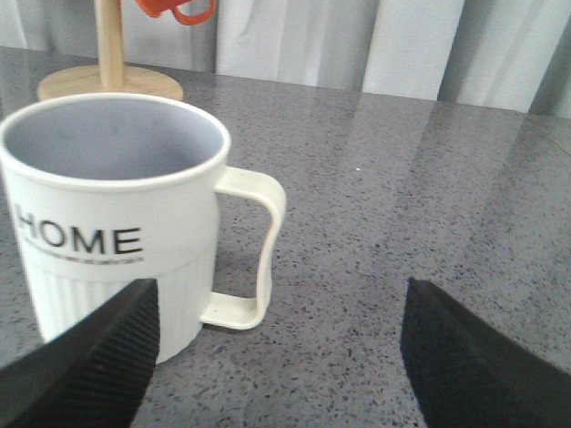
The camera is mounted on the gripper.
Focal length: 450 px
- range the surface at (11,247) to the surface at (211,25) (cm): 38.0
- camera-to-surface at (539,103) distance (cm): 59.0
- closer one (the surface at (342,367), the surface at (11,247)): surface at (342,367)
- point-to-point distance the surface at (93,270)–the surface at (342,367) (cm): 12.1
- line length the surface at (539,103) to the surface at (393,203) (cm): 37.3
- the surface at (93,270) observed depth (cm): 15.8
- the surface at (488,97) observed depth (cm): 57.2
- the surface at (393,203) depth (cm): 34.5
